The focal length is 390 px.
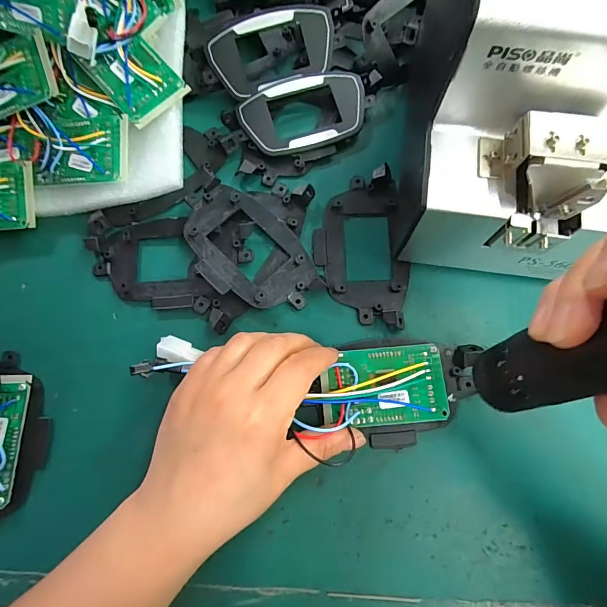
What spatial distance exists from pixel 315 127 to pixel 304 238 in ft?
0.32

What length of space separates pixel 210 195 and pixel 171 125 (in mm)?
58

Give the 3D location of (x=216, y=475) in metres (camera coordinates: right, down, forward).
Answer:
(-0.043, 0.085, 0.191)

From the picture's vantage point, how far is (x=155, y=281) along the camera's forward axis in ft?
0.93

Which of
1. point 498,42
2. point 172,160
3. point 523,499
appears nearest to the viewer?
point 498,42

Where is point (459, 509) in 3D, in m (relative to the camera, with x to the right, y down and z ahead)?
(0.098, 0.129, 0.243)

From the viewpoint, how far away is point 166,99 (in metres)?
0.29

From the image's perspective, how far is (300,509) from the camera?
243 millimetres

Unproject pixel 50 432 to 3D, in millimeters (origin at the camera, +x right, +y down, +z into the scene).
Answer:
(-170, 86, 258)

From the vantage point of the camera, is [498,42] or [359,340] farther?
[359,340]

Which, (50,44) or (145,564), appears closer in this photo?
(145,564)

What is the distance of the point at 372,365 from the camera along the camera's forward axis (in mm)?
259

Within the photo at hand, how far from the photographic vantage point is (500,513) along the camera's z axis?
0.792 feet

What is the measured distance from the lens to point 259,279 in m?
0.28

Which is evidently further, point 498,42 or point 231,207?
point 231,207

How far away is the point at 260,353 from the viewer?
21.8cm

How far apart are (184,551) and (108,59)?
1.081 feet

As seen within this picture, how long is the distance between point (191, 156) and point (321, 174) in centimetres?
10.6

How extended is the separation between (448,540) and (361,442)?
80 millimetres

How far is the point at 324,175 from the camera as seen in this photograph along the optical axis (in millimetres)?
307

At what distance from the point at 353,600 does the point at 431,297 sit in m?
0.20

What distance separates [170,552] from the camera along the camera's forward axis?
0.629 feet

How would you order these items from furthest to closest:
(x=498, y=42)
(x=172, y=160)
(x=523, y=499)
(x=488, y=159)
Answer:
(x=172, y=160) → (x=523, y=499) → (x=488, y=159) → (x=498, y=42)
